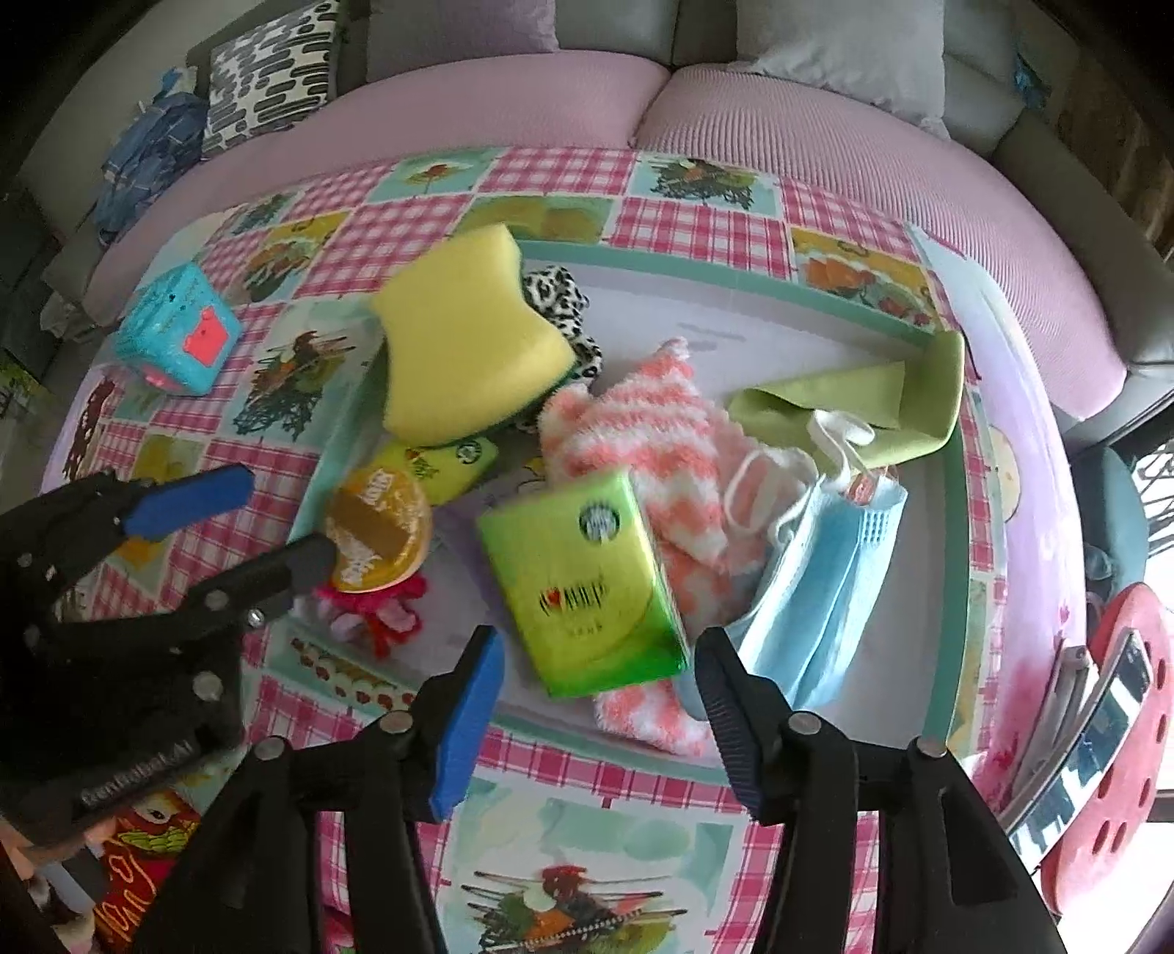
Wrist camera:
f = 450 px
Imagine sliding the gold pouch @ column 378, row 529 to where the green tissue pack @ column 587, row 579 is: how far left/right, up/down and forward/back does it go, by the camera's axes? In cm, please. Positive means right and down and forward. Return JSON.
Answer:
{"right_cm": 7.9, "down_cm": 1.3, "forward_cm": -3.1}
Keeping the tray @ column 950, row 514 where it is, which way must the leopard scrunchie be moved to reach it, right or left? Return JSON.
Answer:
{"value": "right"}
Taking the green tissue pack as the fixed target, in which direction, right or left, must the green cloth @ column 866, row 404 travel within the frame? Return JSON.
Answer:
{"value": "left"}
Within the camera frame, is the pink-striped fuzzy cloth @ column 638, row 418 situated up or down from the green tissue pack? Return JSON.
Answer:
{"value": "up"}
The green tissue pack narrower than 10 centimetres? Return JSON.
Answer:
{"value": true}
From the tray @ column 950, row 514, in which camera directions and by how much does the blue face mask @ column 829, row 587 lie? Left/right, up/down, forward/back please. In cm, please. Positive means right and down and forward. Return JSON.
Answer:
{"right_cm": -9.7, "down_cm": 2.3, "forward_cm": -4.2}
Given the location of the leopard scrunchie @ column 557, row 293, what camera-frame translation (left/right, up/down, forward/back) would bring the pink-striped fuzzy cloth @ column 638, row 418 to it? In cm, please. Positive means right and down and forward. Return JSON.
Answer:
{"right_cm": -3.2, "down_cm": -7.5, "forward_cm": 5.5}
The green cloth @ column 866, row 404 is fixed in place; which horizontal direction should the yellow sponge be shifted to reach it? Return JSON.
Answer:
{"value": "right"}
